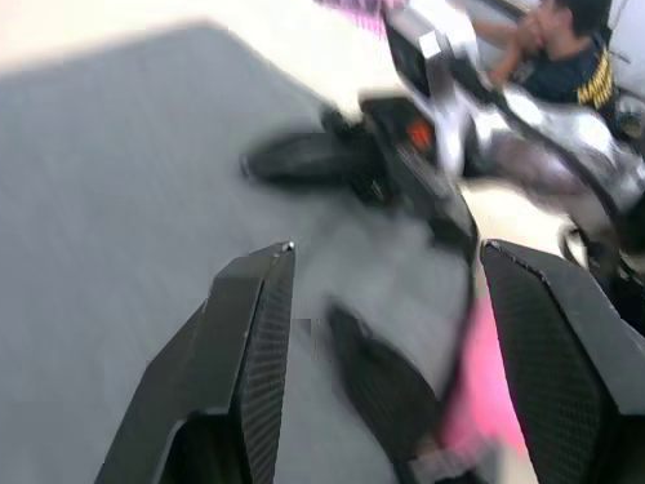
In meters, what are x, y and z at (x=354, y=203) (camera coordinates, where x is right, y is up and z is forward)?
(0.022, 0.026, 0.343)

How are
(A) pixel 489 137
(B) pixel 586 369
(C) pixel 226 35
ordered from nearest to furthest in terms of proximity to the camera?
(B) pixel 586 369
(A) pixel 489 137
(C) pixel 226 35

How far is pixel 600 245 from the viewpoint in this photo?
34.4cm

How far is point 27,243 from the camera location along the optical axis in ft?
0.752

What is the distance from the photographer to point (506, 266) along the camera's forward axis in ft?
0.285

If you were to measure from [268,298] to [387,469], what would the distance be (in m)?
0.165

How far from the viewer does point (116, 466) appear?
57 mm

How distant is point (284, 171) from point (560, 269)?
259 millimetres

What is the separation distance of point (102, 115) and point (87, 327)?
0.536ft

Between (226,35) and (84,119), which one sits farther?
(226,35)

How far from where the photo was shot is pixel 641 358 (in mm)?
60

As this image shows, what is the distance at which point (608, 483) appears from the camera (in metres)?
0.060

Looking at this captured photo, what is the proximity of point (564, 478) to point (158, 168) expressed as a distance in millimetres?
272

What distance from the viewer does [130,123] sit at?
0.322m

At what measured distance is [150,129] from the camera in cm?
32.4

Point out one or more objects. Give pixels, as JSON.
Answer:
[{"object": "person", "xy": [573, 30]}]

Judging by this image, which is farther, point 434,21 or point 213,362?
point 434,21

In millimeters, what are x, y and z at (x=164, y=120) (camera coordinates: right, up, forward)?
(-104, 80, 337)
